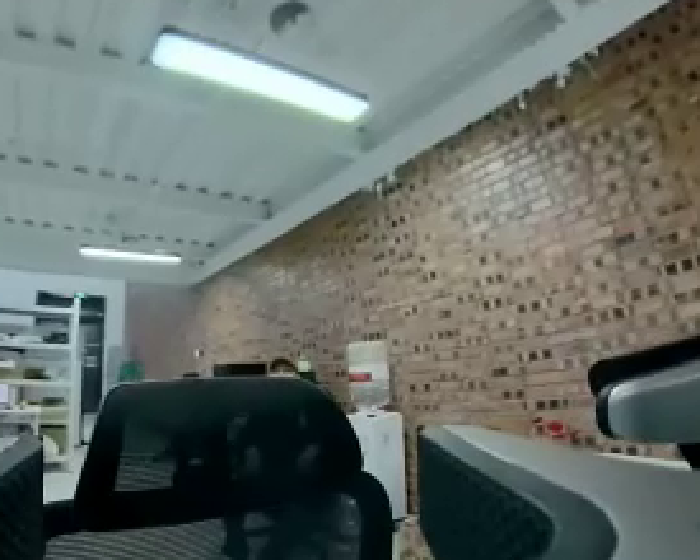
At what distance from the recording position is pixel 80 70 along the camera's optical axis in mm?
1547

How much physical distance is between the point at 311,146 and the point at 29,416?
3925 mm

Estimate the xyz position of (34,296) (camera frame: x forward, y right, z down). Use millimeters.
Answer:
(4031, -4172, 311)

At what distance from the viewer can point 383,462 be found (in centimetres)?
222.9

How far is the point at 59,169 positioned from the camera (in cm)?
262.9

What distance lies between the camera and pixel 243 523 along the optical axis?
41.8 cm

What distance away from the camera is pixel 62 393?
352.5cm

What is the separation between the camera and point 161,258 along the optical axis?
4157mm

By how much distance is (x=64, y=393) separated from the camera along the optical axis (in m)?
3.54

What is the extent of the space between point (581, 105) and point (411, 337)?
1.63 metres

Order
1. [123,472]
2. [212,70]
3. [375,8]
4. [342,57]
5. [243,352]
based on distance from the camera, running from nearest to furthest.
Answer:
[123,472] < [212,70] < [375,8] < [342,57] < [243,352]

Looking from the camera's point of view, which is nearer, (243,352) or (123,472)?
(123,472)

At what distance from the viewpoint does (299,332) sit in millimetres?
3435

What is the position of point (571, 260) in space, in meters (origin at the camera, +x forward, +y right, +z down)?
(1.846, 1.079, -0.077)

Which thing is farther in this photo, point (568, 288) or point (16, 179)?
point (16, 179)

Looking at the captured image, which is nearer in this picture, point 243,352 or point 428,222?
point 428,222

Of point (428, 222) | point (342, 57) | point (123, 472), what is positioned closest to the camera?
point (123, 472)

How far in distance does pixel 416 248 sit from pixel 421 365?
0.74 meters

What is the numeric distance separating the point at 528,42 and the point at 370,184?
1.43 metres

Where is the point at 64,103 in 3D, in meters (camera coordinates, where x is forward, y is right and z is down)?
(1.922, -1.848, -1.192)

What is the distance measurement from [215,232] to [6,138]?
2.77 meters

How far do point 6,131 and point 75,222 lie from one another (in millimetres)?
1896

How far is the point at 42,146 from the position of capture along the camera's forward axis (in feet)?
7.45
